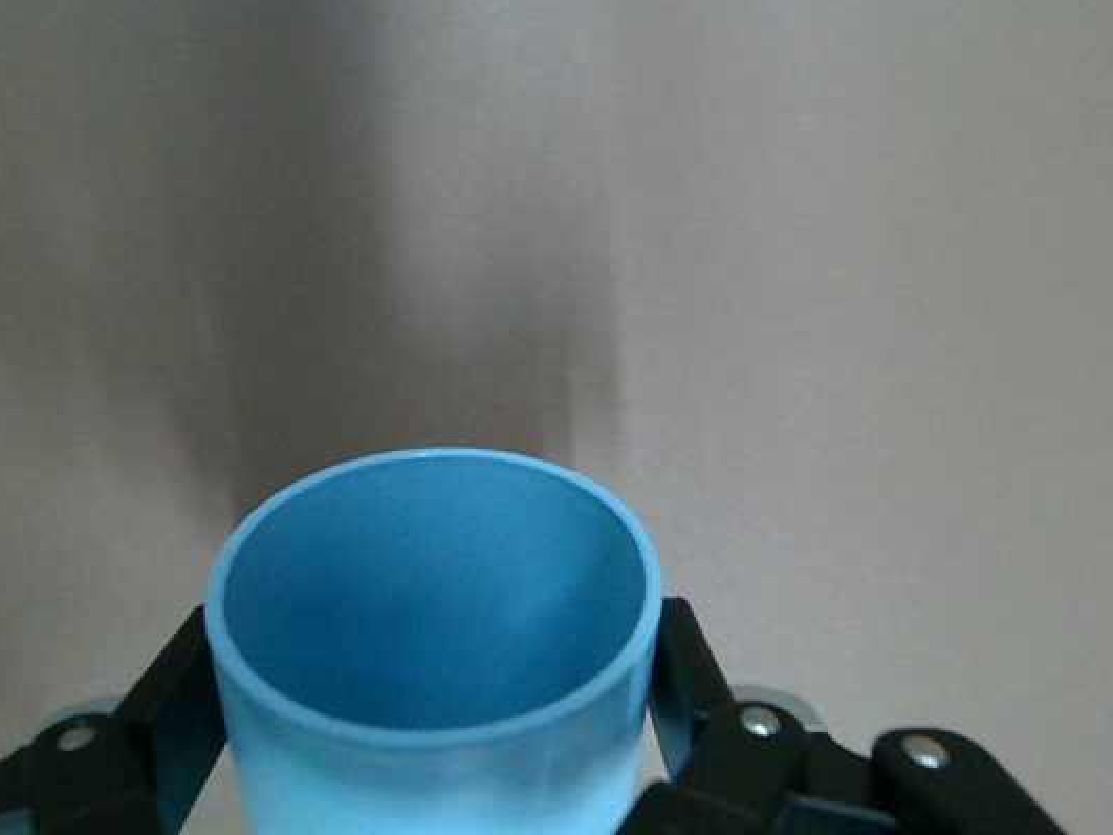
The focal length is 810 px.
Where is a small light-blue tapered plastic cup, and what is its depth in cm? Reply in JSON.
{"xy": [434, 619], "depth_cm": 17.9}
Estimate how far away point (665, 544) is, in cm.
19.6
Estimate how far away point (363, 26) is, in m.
0.18
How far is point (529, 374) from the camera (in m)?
0.19
